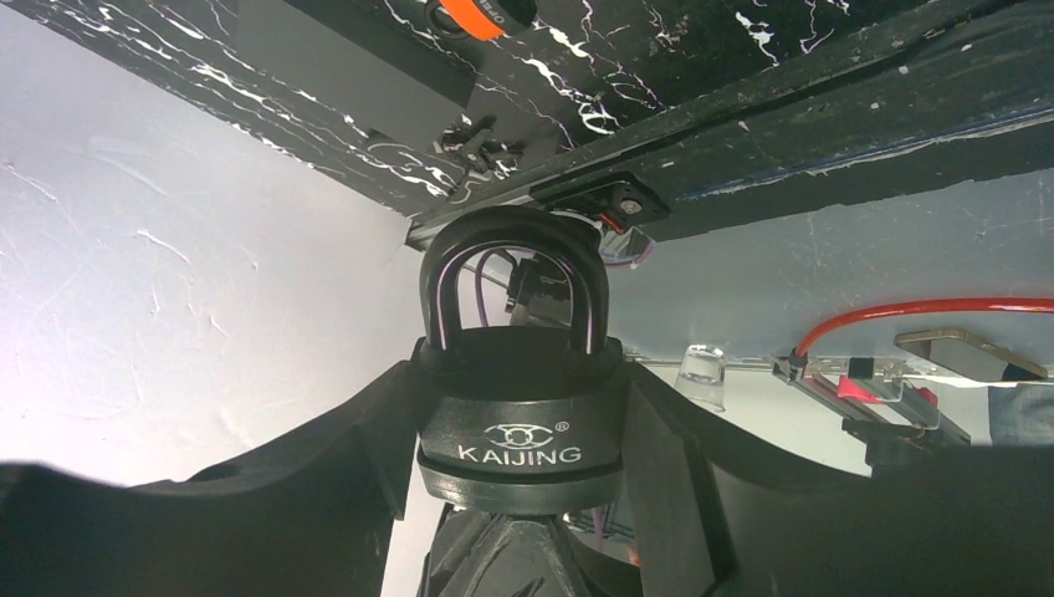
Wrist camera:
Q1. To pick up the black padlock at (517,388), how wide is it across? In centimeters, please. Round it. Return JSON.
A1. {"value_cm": 5}

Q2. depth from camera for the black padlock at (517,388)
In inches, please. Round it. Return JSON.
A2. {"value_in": 5}

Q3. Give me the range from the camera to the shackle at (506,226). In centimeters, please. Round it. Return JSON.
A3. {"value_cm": 11}

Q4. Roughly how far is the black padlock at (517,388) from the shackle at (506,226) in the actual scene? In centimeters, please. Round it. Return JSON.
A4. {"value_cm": 4}

